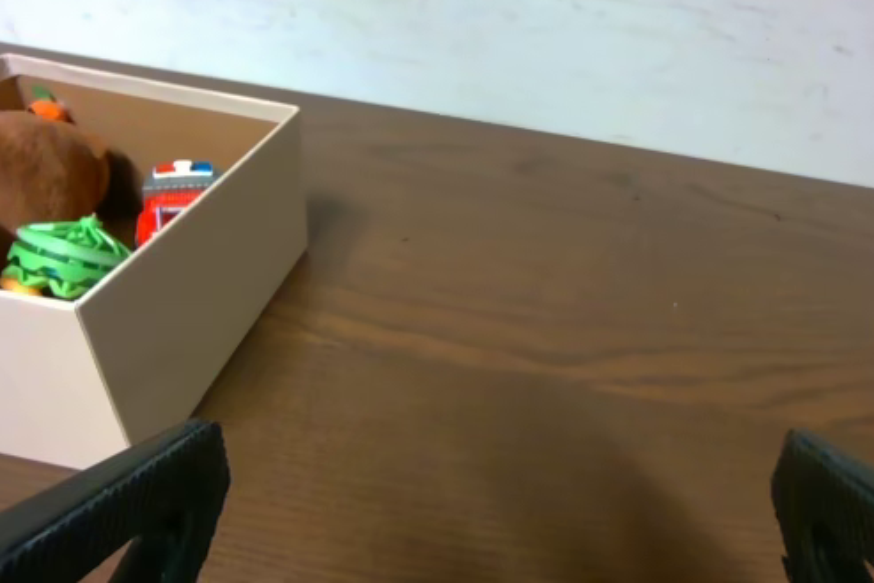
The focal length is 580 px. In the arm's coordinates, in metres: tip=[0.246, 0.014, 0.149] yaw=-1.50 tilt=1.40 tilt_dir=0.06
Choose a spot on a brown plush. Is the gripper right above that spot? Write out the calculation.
Brown plush: at (18, 165)
Spot straight below the gripper: below the picture
Offset right in the picture: about -0.230 m
Offset up in the picture: about 0.197 m
Picture right, in the arm's axes = (cos(yaw), sin(yaw)) = (cos(-1.50), sin(-1.50)) = (0.071, -0.997)
Picture up, in the arm's axes = (-sin(yaw), cos(yaw)) = (0.997, 0.071)
Move = offset right * picture right + offset up * picture up = -0.230 * (0.071, -0.997) + 0.197 * (0.997, 0.071) = (0.180, 0.243) m
New position = tip + move = (0.246, 0.014) + (0.180, 0.243) = (0.426, 0.257) m
Length of the move = sqrt(0.180^2 + 0.243^2) = 0.302 m
Lined up (within 0.02 m)? 0.302 >= 0.02, so no
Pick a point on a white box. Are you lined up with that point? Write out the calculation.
White box: at (64, 378)
Spot straight below the gripper: below the picture
Offset right in the picture: about -0.149 m
Offset up in the picture: about 0.087 m
Picture right, in the arm's axes = (cos(yaw), sin(yaw)) = (cos(-1.50), sin(-1.50)) = (0.071, -0.997)
Picture up, in the arm's axes = (-sin(yaw), cos(yaw)) = (0.997, 0.071)
Move = offset right * picture right + offset up * picture up = -0.149 * (0.071, -0.997) + 0.087 * (0.997, 0.071) = (0.076, 0.155) m
New position = tip + move = (0.246, 0.014) + (0.076, 0.155) = (0.322, 0.169) m
Length of the move = sqrt(0.076^2 + 0.155^2) = 0.173 m
Lined up (within 0.02 m)? 0.173 >= 0.02, so no
